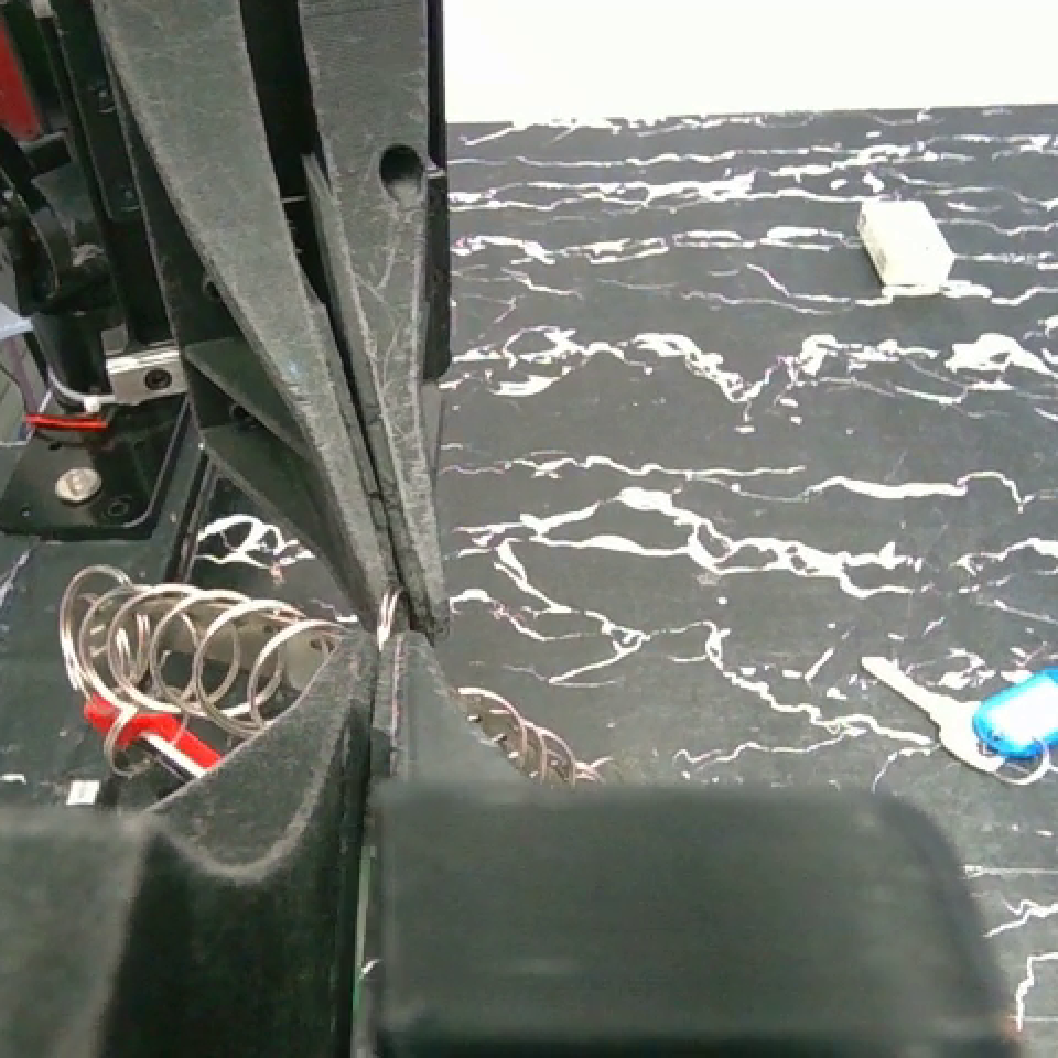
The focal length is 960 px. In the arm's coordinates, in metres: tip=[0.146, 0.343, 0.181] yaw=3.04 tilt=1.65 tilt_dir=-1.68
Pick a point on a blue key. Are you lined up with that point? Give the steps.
Blue key: pixel (1048, 706)
Going straight down, the gripper lands at: (430, 1014)
Error right in the picture ≈ 0.207 m
Error up in the picture ≈ 0.086 m
Picture right, in the arm's axes = (cos(yaw), sin(yaw)) = (cos(3.04), sin(3.04)) = (-0.995, 0.101)
Picture up, in the arm's axes = (-sin(yaw), cos(yaw)) = (-0.101, -0.995)
Move = error right × picture right + error up × picture up = 0.207 × (-0.995, 0.101) + 0.086 × (-0.101, -0.995) = (-0.215, -0.065) m
New position = tip + move = (0.146, 0.343) + (-0.215, -0.065) = (-0.069, 0.278) m
Distance to move = √((-0.215)² + (-0.065)²) = 0.225 m
Lined up (within 0.02 m)? 0.225 ≥ 0.02, so no
